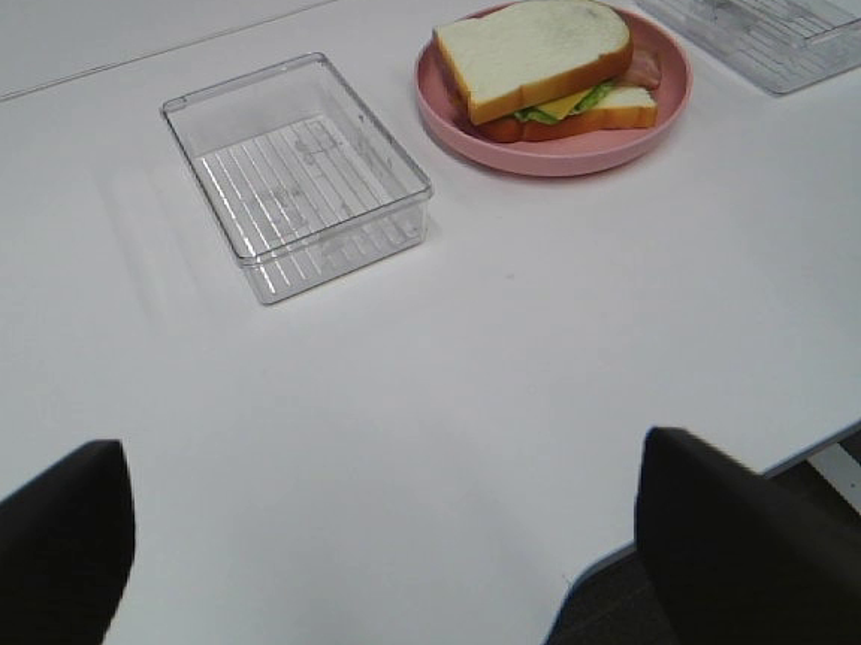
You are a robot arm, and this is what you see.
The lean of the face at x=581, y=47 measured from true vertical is 86 deg.
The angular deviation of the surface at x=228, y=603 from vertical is 90 deg.
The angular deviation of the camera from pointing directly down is 39 deg.
